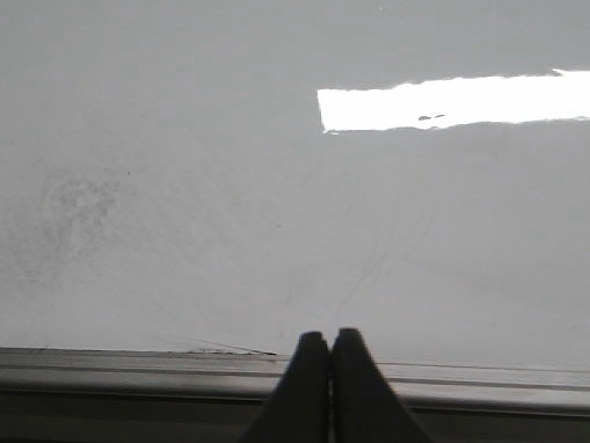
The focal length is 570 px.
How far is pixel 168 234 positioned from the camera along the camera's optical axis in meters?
0.330

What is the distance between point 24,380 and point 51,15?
0.237 meters

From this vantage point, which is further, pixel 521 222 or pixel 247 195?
pixel 247 195

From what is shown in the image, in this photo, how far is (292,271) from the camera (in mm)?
305

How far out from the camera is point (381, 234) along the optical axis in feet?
0.978

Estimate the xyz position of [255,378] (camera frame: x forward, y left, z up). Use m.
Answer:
(0.289, 0.020, -0.079)

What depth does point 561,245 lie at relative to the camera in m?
0.273

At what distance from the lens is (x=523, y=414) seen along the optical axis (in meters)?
0.258

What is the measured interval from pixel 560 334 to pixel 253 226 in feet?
0.545

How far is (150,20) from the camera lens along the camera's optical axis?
0.373 m

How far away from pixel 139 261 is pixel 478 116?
20.5 cm

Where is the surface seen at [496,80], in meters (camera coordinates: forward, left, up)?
(0.304, -0.110, 0.077)

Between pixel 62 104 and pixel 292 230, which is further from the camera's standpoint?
pixel 62 104

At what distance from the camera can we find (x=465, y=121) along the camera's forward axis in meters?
0.303

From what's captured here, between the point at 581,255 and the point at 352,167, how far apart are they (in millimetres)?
124

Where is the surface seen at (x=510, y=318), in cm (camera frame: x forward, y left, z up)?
(27.0, -10.4, -4.7)

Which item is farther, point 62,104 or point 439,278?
point 62,104

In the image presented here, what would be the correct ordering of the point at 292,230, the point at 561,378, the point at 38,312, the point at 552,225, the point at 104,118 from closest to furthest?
the point at 561,378 → the point at 552,225 → the point at 292,230 → the point at 38,312 → the point at 104,118

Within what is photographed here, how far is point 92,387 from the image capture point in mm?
308

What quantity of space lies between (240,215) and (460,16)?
168 millimetres

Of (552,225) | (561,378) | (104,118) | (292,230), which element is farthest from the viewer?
(104,118)

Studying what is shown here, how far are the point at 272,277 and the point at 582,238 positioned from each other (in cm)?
15.8

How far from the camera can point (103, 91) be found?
36.8cm
